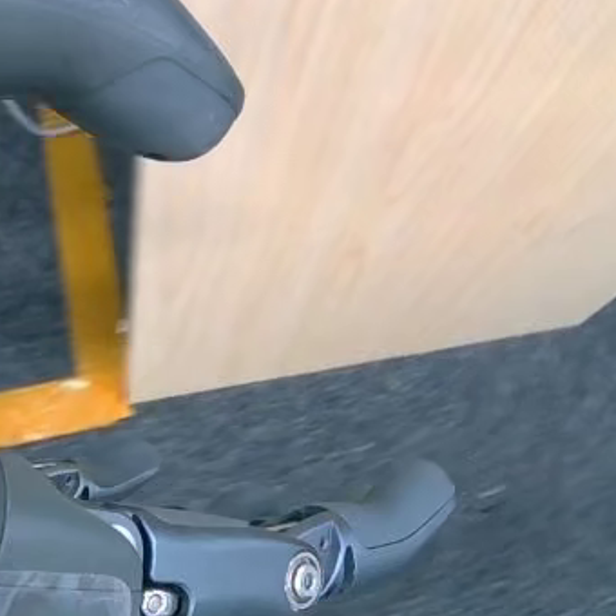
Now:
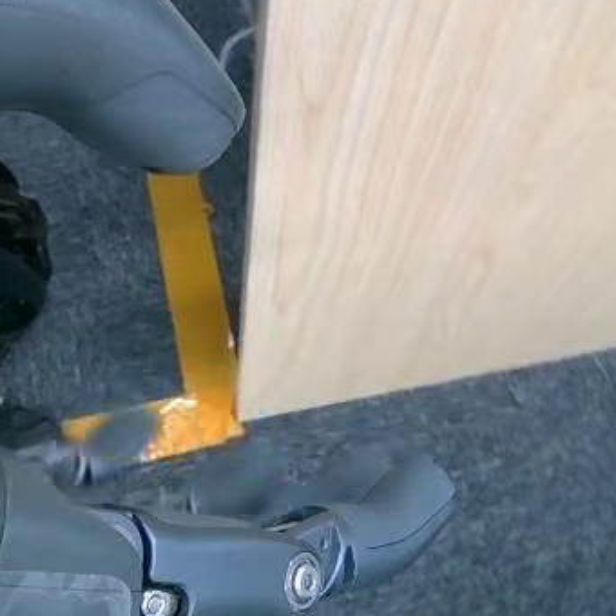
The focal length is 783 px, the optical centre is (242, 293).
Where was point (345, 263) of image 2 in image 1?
[226, 258]
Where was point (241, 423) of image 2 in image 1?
[130, 405]
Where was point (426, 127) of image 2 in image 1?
[298, 139]
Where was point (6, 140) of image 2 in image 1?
out of view
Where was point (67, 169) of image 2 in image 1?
out of view
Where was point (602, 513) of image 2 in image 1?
[459, 492]
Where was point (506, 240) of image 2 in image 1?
[375, 241]
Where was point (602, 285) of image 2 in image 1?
[464, 285]
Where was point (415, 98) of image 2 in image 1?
[287, 114]
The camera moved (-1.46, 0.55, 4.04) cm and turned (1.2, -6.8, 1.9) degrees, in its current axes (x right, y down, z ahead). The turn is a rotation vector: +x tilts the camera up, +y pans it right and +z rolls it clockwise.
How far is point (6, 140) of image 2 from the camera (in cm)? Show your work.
In image 1: out of view, so can't triangulate
Depth by eye ≈ 96.9 cm
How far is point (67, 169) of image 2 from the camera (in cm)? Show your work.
In image 1: out of view, so can't triangulate
Depth by eye ≈ 95.3 cm
